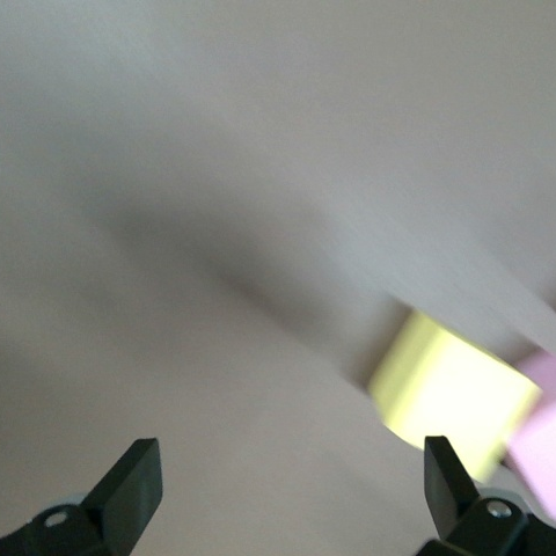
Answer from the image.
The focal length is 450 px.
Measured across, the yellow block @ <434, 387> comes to 86 mm.
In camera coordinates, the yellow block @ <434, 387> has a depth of 245 mm.
